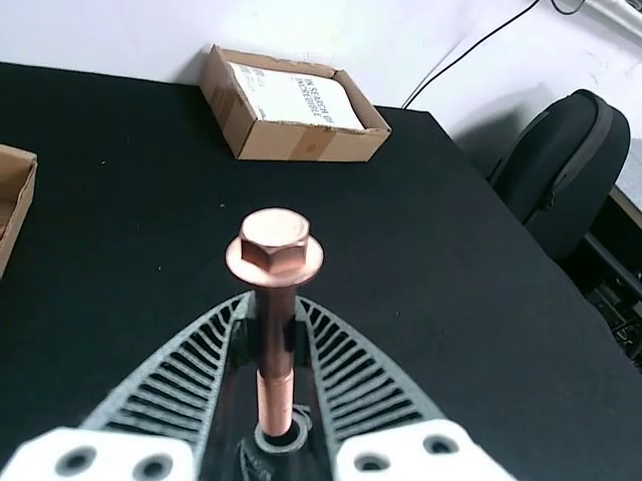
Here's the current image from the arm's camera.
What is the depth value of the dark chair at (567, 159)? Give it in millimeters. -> Its depth is about 714 mm.
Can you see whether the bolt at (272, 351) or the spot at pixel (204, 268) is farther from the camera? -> The more distant is the spot at pixel (204, 268).
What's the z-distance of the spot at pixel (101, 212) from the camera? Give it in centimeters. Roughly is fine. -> Maybe 32 cm.
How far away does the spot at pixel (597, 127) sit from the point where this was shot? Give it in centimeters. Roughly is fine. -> 70 cm or so.
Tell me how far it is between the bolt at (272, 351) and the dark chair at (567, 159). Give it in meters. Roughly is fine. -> Somewhere around 0.74 m.
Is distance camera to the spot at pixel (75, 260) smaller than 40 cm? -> yes
